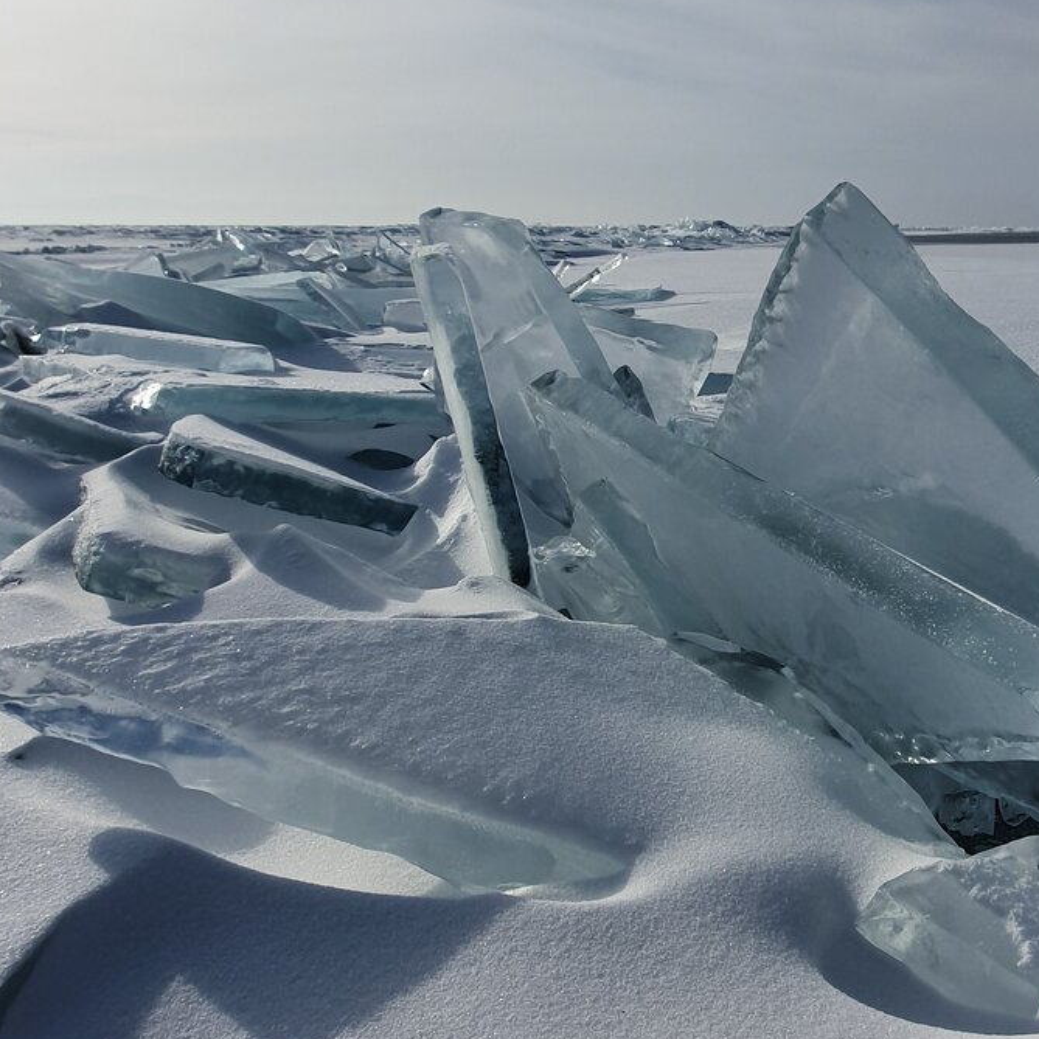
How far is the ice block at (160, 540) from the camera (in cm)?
129.4
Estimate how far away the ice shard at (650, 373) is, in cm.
226.6
